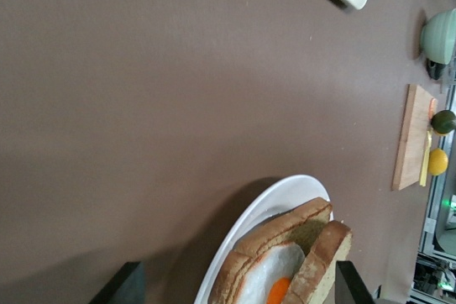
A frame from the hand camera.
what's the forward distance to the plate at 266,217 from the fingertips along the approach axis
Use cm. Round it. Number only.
13

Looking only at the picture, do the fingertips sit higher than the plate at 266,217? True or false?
False.

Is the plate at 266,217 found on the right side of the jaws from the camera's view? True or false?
True.

